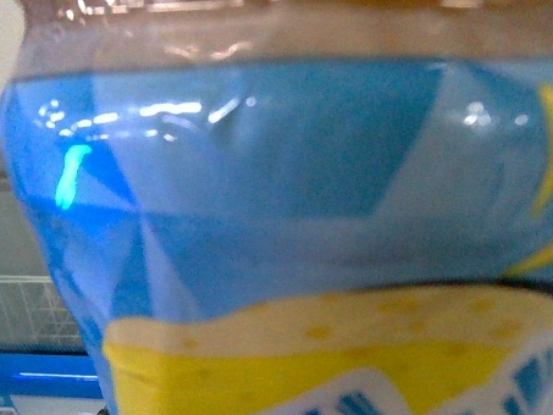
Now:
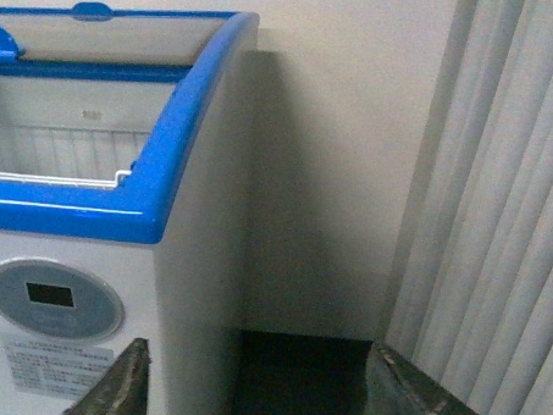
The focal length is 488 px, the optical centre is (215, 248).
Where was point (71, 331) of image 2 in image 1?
out of view
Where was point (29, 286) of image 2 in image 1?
out of view
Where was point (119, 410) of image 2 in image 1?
on the gripper
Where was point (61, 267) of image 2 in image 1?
out of view
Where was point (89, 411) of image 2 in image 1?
on the gripper
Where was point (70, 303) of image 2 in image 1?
out of view
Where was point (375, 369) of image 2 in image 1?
on the gripper
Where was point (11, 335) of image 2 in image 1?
out of view
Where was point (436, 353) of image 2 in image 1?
hidden
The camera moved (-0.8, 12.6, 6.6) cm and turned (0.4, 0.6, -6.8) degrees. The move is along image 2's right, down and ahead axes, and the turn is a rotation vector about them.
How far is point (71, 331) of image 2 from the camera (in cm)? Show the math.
Same point in image 1: out of view, so can't triangulate
Depth by eye ≈ 38.5 cm
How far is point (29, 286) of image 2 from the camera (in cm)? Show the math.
Same point in image 1: out of view, so can't triangulate
Depth by eye ≈ 37.1 cm
